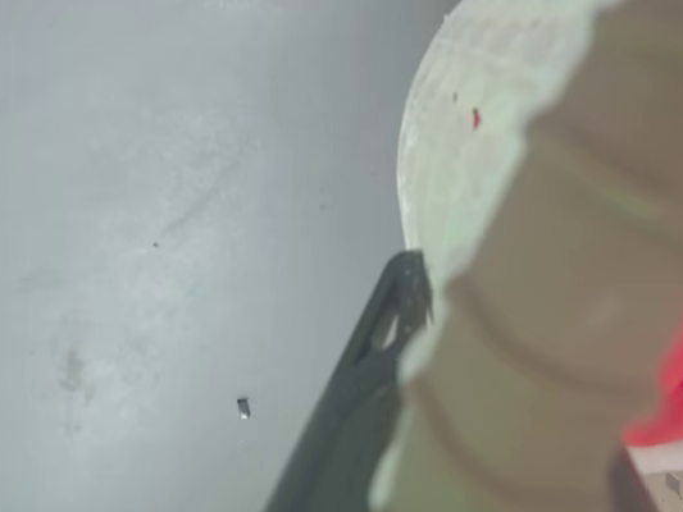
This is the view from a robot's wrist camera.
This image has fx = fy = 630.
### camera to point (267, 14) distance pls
approx. 24.6cm

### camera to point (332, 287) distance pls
approx. 26.6cm

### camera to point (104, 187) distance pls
approx. 27.4cm

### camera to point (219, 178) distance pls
approx. 26.8cm

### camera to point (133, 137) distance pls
approx. 26.6cm

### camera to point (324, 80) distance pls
approx. 24.9cm

